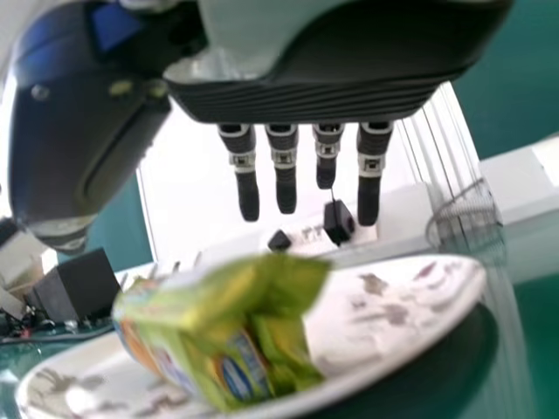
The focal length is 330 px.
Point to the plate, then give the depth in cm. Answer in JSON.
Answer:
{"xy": [397, 327], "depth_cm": 14.2}

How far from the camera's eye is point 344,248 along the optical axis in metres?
0.496

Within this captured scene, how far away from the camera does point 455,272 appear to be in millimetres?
182

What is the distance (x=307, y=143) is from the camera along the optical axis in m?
0.633

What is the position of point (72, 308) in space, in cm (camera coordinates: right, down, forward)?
(-41.0, 18.0, 50.2)

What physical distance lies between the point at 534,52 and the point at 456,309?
561mm

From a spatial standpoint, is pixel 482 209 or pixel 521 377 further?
pixel 482 209

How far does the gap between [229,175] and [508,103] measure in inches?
22.15

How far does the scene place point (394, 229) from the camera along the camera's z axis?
47.4cm

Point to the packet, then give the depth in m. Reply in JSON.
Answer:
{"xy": [237, 332], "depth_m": 0.087}

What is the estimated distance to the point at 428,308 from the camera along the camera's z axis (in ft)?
0.505

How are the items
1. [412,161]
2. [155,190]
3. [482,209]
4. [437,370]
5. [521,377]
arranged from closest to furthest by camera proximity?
[521,377] → [437,370] → [482,209] → [412,161] → [155,190]

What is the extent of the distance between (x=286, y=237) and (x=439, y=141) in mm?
309

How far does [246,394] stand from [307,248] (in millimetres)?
450

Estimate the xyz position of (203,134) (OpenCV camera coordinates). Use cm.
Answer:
(-22.3, -17.6, 74.1)

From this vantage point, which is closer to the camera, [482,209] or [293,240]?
[482,209]

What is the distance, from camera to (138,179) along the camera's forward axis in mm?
839

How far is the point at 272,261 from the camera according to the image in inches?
3.43

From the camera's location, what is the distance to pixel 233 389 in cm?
8.6
